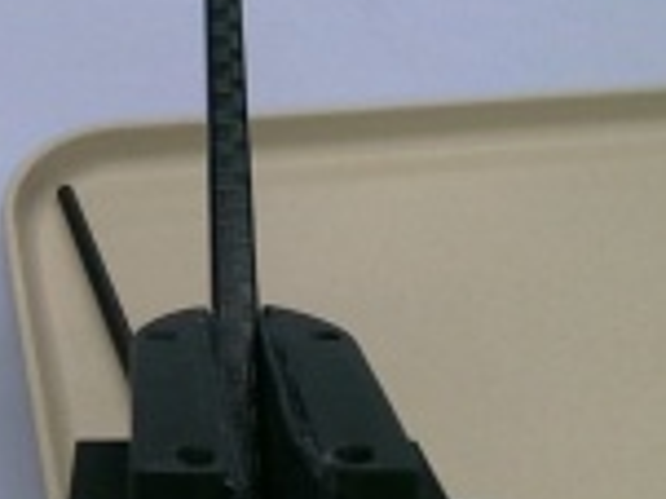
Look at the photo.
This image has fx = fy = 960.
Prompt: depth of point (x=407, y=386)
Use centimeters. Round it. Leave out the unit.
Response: 23

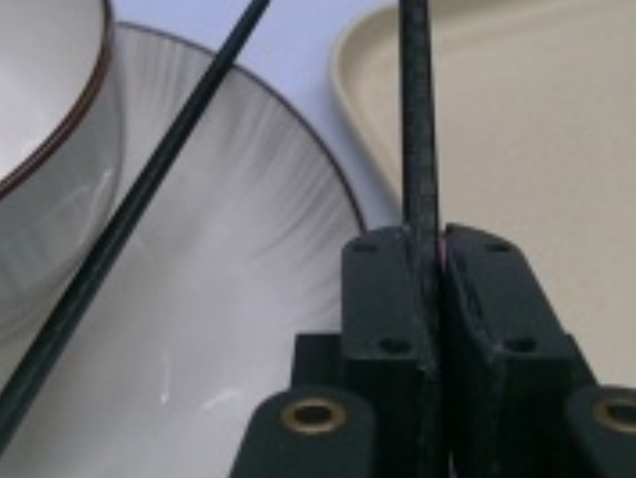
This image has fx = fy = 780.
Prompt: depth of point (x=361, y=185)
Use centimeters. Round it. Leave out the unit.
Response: 22

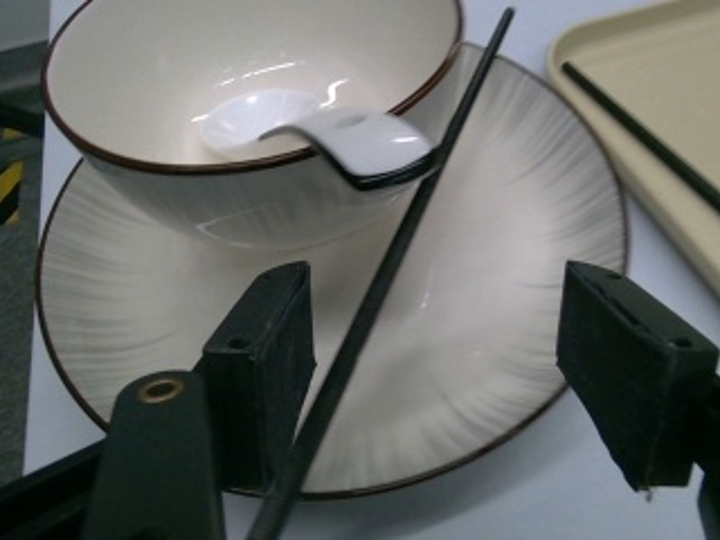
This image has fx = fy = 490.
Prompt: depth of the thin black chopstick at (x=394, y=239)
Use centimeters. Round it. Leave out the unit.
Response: 14

